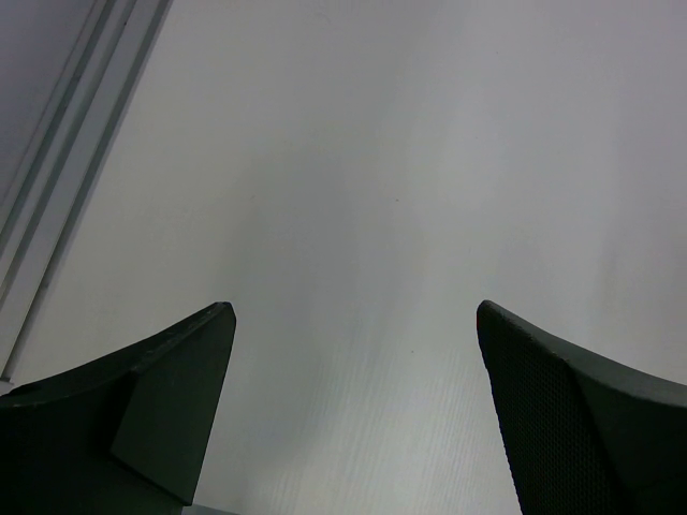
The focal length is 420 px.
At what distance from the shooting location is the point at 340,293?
0.387m

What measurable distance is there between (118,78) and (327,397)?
364 millimetres

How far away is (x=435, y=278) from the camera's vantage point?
1.313 ft

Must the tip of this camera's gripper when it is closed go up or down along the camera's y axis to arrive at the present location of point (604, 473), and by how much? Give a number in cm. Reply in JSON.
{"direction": "down", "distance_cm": 1.8}

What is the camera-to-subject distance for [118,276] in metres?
0.366

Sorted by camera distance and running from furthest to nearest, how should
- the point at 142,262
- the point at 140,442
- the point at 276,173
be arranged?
the point at 276,173, the point at 142,262, the point at 140,442

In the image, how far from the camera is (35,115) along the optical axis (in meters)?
0.398

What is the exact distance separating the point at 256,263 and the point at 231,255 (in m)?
0.023

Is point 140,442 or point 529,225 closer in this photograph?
point 140,442

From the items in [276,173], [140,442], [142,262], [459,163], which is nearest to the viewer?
[140,442]

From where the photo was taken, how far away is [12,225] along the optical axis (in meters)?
0.375

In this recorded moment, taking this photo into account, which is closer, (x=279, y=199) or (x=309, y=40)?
(x=279, y=199)

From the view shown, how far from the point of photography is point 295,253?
0.388 meters

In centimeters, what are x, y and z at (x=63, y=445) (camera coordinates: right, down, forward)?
(-4.5, 3.0, 6.5)

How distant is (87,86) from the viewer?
0.405 metres

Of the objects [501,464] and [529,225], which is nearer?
[501,464]

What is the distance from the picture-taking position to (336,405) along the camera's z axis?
14.51 inches

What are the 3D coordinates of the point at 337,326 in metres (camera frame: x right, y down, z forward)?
(-0.010, 0.062, 0.381)

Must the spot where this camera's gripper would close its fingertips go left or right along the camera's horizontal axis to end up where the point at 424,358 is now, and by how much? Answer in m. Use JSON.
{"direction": "right", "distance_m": 0.069}

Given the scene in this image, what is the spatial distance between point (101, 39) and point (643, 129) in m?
0.584

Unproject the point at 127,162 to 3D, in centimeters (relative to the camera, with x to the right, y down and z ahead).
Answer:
(-20.6, -8.9, 38.6)

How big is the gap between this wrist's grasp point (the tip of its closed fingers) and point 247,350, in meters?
0.244

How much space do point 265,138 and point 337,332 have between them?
0.197 metres

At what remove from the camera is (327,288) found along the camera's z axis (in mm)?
386

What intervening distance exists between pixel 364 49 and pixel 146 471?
439 mm

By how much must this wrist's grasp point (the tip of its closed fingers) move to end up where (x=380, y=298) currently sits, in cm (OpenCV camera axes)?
(2.8, 1.9, 24.1)

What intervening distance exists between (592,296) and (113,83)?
51.7 cm
